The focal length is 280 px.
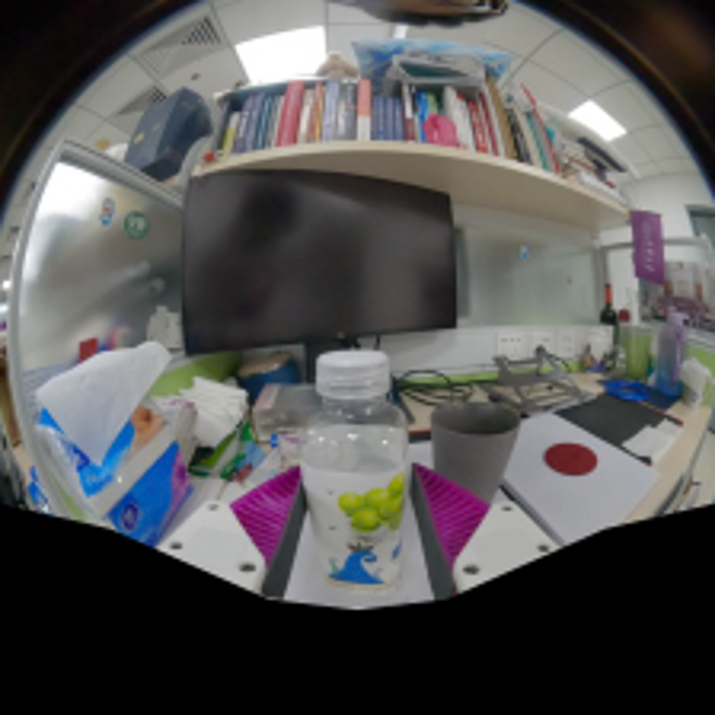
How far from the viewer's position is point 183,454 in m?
0.256

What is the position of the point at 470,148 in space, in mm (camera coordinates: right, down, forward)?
(223, -414, 403)

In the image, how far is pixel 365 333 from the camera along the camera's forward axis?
1.748 feet

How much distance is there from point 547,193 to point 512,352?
42.8 centimetres

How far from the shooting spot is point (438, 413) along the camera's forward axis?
0.257 metres

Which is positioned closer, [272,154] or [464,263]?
[272,154]

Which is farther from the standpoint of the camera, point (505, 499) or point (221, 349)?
point (221, 349)

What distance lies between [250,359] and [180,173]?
453 millimetres

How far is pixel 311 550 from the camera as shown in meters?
0.197

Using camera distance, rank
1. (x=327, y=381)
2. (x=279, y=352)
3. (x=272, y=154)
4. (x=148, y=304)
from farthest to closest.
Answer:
(x=279, y=352) > (x=272, y=154) > (x=148, y=304) > (x=327, y=381)

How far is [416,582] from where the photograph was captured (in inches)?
6.09

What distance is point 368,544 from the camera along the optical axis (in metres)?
0.118

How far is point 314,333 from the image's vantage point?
0.493m

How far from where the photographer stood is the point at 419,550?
0.631 feet

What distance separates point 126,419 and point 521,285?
2.796 feet

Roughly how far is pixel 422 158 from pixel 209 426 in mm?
533

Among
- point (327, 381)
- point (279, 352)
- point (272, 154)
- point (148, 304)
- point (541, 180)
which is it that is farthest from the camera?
point (279, 352)

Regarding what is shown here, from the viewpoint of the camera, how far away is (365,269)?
19.97 inches

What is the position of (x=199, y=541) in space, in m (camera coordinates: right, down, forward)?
(-0.054, 0.062, 0.065)

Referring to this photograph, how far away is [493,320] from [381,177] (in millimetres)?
454

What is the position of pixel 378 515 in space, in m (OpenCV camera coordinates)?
(0.009, 0.074, 0.114)

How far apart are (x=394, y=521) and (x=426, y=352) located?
0.567m

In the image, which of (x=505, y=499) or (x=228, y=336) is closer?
(x=505, y=499)
